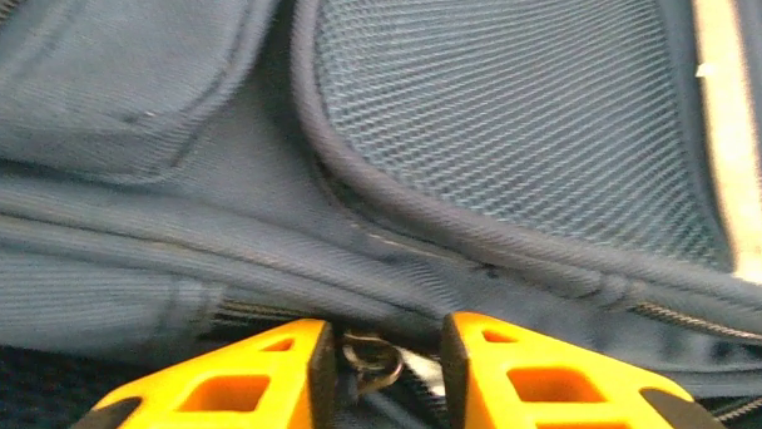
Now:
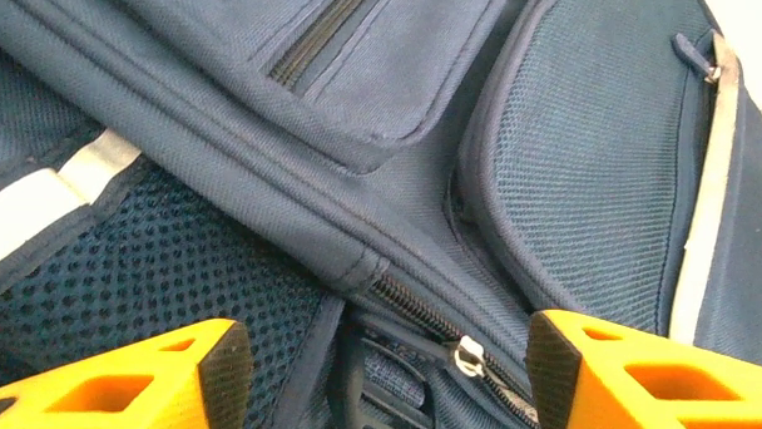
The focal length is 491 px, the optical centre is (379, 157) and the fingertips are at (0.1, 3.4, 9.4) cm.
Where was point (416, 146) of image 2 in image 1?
[230, 107]
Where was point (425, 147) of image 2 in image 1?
[256, 104]
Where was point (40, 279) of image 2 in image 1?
out of view
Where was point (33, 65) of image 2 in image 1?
out of view
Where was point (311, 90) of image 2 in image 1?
[4, 75]
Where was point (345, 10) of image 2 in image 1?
out of view
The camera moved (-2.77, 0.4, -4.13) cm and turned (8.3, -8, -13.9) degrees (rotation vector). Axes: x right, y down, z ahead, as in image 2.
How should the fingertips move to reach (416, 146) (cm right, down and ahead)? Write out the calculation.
In image 1: (230, 107)
Lens distortion: small
Corrected for the turn = (230, 107) rotated by (-8.3, 8, 13.9) degrees = (310, 153)
Disparity in x = 310 - 416 = -106 px
Pixels from centre = 310 - 379 = -69 px
Depth = (focal length * move right - pixels from centre * move ahead) / disparity = (491 * (-2.77) - (-69) * (-4.13)) / (-106) = (-1360.07 - 284.97) / (-106) = -1645.04 / (-106) = 15.5 cm
Right of the camera = (x - centre x) * depth / focal length = (416 - 379) * 15.5 / 491 = 1.2 cm
Down from the camera = (y - centre y) * depth / focal length = (146 - 157) * 15.5 / 491 = -0.3 cm
Offset = (right, down, depth) - fingertips = (1.2, -0.3, 15.5) - (0.1, 3.4, 9.4) = (1.1, -3.7, 6.1) cm
Between the fingers? no
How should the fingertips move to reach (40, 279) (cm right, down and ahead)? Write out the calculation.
In image 1: out of view, so can't triangulate
Depth by eye ≈ 9.3 cm
Right of the camera = (x - centre x) * depth / focal length = (40 - 379) * 9.3 / 491 = -6.4 cm
Down from the camera = (y - centre y) * depth / focal length = (279 - 157) * 9.3 / 491 = 2.3 cm
Offset = (right, down, depth) - fingertips = (-6.4, 2.3, 9.3) - (0.1, 3.4, 9.4) = (-6.5, -1.1, -0.1) cm
Between the fingers? no
